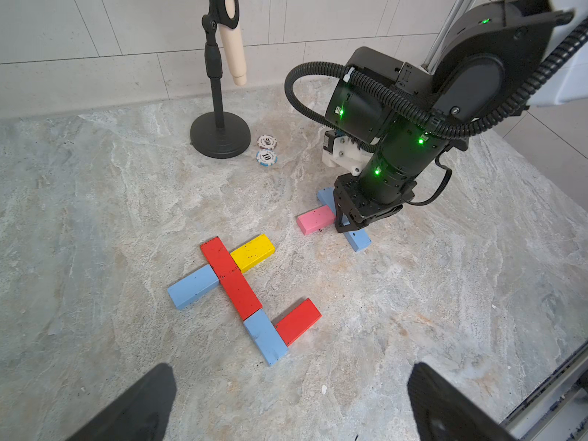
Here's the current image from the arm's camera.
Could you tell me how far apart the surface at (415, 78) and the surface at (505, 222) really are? 42.5 cm
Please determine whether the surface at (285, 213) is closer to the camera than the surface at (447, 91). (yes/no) No
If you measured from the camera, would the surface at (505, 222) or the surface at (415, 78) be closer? The surface at (415, 78)
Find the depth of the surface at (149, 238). 36.2 cm
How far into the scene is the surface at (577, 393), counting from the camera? 33.0 cm
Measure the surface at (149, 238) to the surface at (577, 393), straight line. 63.3 cm
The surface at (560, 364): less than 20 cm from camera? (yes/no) No
